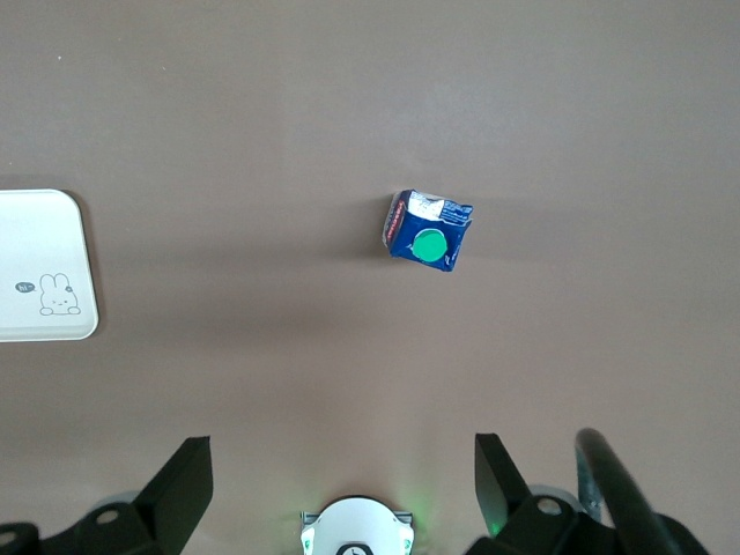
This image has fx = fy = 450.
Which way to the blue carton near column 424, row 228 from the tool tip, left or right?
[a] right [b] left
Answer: [a] right
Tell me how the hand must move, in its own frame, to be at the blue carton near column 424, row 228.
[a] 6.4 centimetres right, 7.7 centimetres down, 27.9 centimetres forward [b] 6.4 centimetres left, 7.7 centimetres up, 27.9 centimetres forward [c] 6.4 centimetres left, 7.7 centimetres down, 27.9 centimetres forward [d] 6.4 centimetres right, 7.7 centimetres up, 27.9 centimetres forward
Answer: [d] 6.4 centimetres right, 7.7 centimetres up, 27.9 centimetres forward
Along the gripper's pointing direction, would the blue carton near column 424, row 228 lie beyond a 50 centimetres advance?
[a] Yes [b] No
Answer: [b] No
